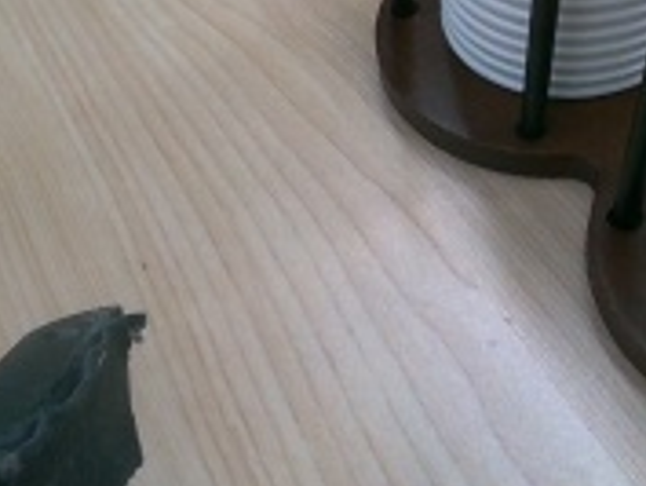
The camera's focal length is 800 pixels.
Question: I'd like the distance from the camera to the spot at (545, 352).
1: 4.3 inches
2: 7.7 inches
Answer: 2

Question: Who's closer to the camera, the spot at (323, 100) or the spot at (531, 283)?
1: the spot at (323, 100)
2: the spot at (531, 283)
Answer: 2

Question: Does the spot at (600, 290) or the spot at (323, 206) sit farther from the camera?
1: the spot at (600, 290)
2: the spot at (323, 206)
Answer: 2

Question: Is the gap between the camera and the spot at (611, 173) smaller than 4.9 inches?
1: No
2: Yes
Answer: 1

